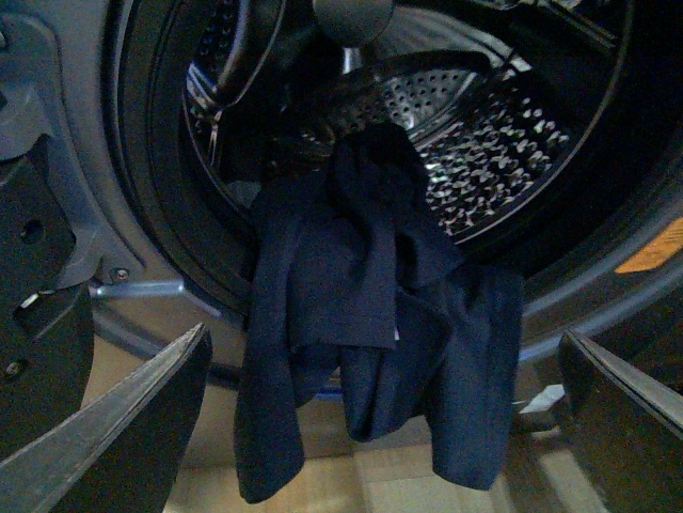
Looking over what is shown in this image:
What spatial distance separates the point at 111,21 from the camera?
186 mm

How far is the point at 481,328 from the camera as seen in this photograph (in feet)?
1.23

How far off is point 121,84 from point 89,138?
38 millimetres

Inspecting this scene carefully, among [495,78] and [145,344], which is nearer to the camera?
[145,344]

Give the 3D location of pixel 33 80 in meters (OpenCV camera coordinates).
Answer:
(-0.142, -0.084, 0.194)

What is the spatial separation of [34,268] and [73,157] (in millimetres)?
60

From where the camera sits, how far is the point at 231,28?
0.55 meters

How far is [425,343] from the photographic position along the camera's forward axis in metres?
0.35

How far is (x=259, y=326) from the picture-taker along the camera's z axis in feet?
1.06

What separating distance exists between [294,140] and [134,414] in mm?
686

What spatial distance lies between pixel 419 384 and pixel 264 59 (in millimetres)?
484

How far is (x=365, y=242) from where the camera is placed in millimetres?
348

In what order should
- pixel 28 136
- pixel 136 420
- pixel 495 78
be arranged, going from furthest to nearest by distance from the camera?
pixel 495 78, pixel 28 136, pixel 136 420

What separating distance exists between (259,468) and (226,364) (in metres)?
0.11

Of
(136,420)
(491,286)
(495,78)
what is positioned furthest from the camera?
(495,78)

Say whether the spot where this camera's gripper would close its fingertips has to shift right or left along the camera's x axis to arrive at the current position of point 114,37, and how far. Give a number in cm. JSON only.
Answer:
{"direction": "left", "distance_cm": 11.3}

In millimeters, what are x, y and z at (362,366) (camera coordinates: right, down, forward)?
(17, 82, 338)

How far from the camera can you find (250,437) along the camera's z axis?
321 mm

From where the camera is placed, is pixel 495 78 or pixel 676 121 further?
pixel 495 78

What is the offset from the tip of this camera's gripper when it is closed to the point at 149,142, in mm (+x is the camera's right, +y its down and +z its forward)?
(-114, -83, 128)

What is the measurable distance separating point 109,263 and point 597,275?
38.0 centimetres

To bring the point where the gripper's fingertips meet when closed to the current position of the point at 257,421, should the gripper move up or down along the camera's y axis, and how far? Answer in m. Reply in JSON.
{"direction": "down", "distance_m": 0.101}

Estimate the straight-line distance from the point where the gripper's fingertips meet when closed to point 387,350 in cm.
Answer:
23.7

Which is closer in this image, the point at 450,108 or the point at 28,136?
the point at 28,136

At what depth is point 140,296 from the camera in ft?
0.98

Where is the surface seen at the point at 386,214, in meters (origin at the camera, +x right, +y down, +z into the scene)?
(0.039, -0.041, 0.366)

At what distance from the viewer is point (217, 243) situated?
1.037 ft
